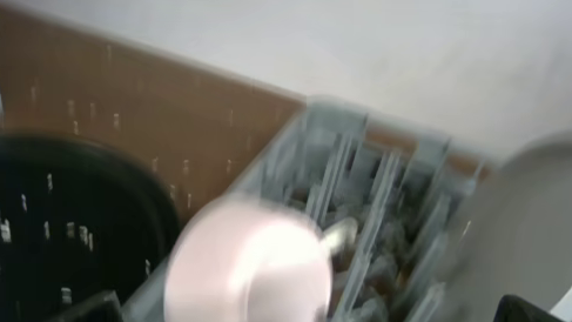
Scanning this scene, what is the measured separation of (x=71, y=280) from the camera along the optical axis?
12.09 inches

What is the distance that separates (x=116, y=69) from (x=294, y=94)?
287mm

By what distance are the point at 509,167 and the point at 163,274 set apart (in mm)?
292

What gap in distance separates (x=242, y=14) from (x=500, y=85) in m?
0.428

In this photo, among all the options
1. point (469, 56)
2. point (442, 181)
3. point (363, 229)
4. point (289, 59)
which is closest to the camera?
point (363, 229)

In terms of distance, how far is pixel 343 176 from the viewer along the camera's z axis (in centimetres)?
45.5

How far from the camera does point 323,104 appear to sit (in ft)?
1.460

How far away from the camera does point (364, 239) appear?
34.9cm

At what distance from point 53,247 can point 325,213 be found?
0.818ft

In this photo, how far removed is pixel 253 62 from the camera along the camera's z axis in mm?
692

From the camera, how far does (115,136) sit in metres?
0.478

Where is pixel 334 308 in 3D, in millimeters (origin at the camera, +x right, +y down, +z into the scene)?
(39, 120, 305)

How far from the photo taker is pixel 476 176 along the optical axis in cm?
42.3

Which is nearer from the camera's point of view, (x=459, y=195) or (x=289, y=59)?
(x=459, y=195)

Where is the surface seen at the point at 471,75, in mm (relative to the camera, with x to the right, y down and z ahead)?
(281, -129, 567)

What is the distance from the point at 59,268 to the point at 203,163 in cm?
18.9

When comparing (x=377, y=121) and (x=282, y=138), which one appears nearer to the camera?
(x=282, y=138)

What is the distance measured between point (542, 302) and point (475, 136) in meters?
0.460

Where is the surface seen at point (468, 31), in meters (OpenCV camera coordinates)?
(0.263, -0.187, 0.541)

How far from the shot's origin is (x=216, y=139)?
0.506 meters

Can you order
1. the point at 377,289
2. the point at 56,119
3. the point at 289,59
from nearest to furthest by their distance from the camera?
the point at 377,289
the point at 56,119
the point at 289,59

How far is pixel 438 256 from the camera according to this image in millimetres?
311

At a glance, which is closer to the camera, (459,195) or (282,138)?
(282,138)
